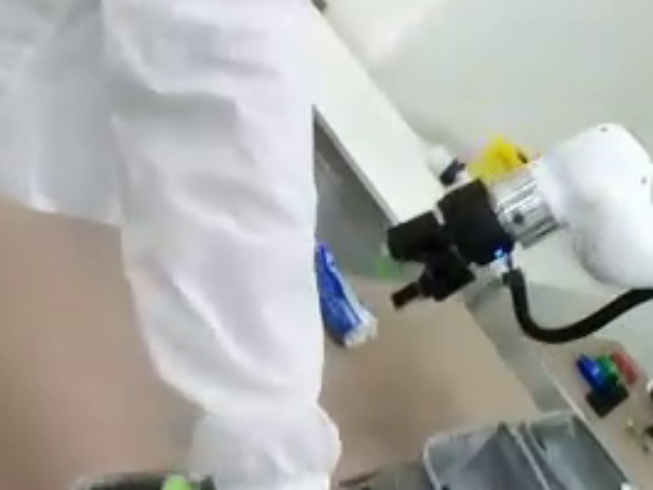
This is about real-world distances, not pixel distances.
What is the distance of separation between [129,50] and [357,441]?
527 mm

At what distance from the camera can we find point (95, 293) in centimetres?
76.3

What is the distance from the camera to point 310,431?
495 mm

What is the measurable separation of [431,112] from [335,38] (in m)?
0.67

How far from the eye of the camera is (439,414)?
1.12m

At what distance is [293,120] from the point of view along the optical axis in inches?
20.96

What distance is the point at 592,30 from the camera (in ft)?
9.78

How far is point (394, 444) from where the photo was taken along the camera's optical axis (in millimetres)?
975

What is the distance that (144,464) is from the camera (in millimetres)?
653

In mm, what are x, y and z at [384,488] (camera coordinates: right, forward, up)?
(46, 720, -201)

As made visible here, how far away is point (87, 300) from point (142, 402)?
0.345ft

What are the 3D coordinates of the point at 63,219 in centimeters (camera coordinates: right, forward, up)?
(-24.2, 80.1, 2.3)

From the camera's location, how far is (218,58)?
0.52 m

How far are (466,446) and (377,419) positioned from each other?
0.15m

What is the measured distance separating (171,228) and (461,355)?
90.8cm

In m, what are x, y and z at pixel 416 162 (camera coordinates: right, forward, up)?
(0.206, 2.052, 0.191)

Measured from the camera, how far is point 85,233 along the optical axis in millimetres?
815
